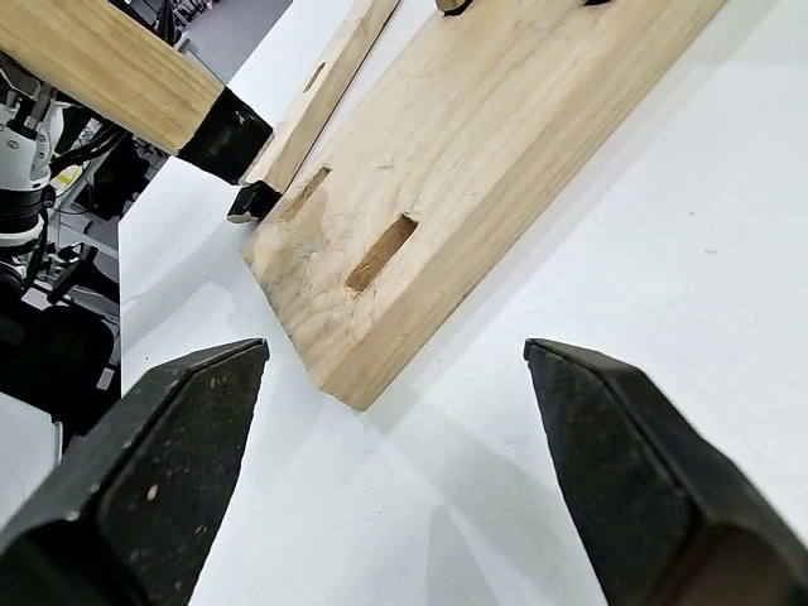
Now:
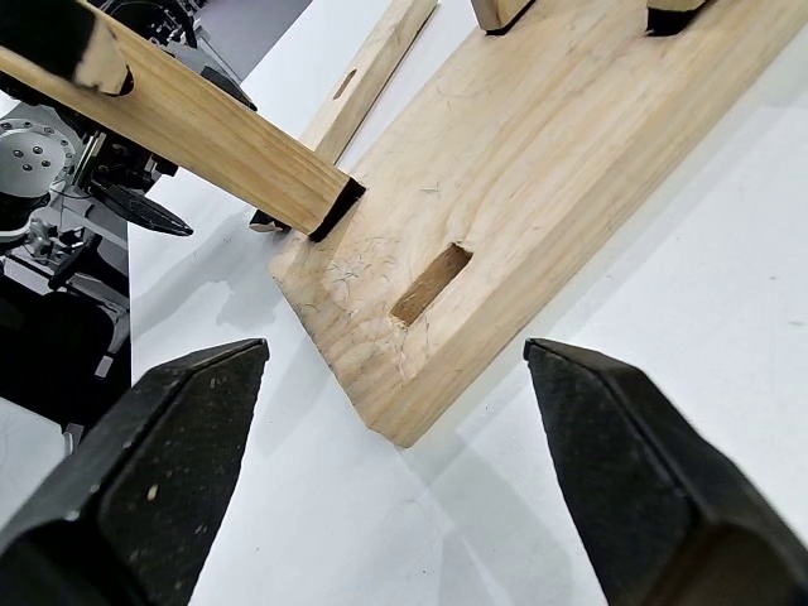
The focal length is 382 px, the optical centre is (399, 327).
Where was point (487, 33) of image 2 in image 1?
[445, 14]
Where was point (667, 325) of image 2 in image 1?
[596, 278]
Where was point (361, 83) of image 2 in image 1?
[330, 74]
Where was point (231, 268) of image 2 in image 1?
[211, 260]
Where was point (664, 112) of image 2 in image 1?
[594, 76]
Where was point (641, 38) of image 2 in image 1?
[578, 8]
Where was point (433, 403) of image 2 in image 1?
[384, 367]
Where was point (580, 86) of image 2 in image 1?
[520, 58]
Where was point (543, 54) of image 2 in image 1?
[490, 32]
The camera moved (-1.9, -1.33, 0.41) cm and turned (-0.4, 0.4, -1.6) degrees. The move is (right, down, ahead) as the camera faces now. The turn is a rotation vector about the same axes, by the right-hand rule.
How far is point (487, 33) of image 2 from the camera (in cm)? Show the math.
In image 1: (445, 14)
Lens distortion: small
With the camera's turn undone = (445, 14) rotated by (0.4, -0.4, 1.6) degrees = (451, 11)
Parallax in x = 451 - 487 = -36 px
Pixels from centre = 451 - 399 = 52 px
Depth = (focal length * move right - pixels from centre * move ahead) / parallax = (382 * (-1.9) - 52 * 0.41) / (-36) = (-725.8 - 21.32) / (-36) = -747.12 / (-36) = 20.8 cm
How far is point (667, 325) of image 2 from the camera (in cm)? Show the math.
In image 1: (596, 278)
Lens distortion: small
With the camera's turn undone = (596, 278) rotated by (0.4, -0.4, 1.6) degrees = (594, 281)
Parallax in x = 594 - 667 = -73 px
Pixels from centre = 594 - 399 = 195 px
Depth = (focal length * move right - pixels from centre * move ahead) / parallax = (382 * (-1.9) - 195 * 0.41) / (-73) = (-725.8 - 79.95) / (-73) = -805.75 / (-73) = 11.0 cm
